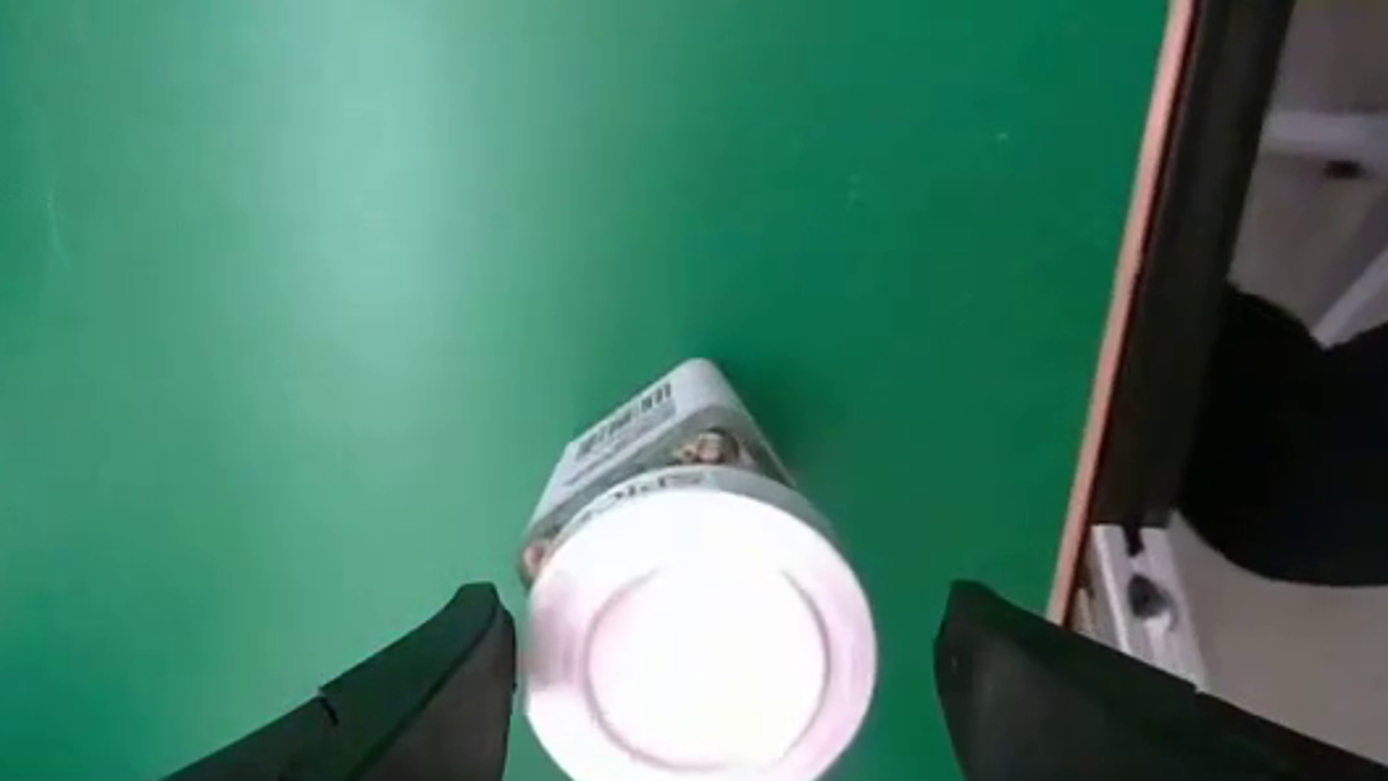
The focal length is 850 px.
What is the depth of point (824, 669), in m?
0.102
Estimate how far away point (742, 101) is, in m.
0.189
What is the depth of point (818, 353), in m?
0.205
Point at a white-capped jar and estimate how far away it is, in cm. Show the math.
Location: (703, 629)
Edge pixels: (532, 724), (822, 520)
Size in the image = √((822 − 532)² + (724 − 520)²) = 355 px
True size ≈ 4.3 cm
Distance = focal length × true size / size in the image = 850 × 4.3 / 355 = 10.3 cm
